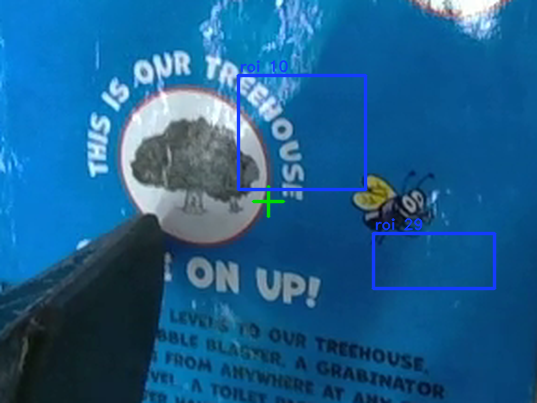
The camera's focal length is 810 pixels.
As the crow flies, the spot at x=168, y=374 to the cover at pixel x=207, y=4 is 0.071 meters.
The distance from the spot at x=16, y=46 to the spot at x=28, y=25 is 0.005 meters.
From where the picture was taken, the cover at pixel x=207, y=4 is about 0.135 meters away.
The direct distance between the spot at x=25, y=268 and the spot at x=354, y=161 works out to 0.072 meters.
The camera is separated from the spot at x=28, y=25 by 0.148 meters.
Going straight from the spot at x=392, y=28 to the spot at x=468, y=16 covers 0.012 meters.
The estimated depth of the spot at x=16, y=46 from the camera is 0.151 meters.
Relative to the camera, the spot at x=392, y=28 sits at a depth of 0.124 meters.
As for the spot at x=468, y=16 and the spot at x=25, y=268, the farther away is the spot at x=25, y=268.
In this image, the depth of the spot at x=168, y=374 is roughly 0.161 meters.
